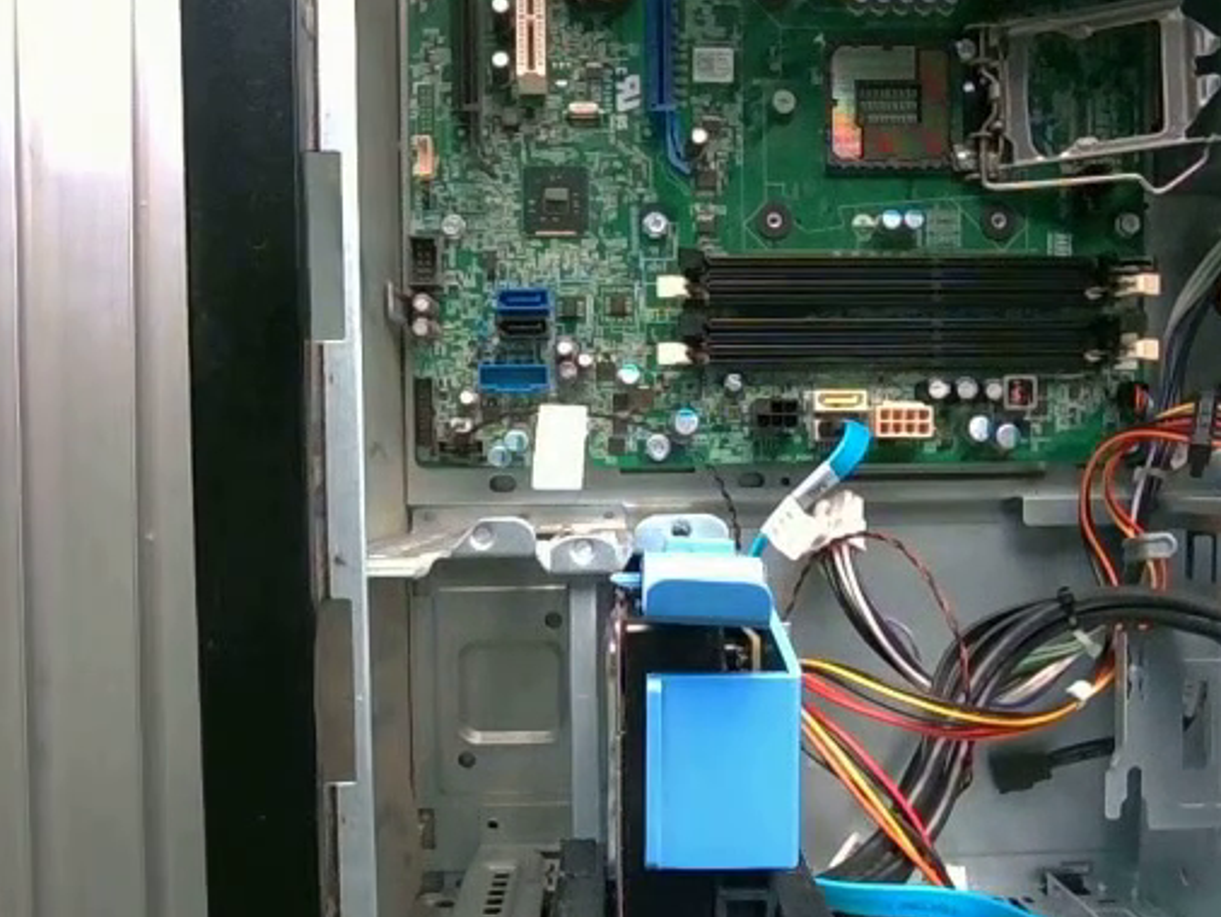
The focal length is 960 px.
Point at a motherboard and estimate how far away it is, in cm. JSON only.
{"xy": [705, 220], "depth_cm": 31.1}
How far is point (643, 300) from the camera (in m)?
0.313
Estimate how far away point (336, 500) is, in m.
0.164
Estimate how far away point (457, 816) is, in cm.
33.1
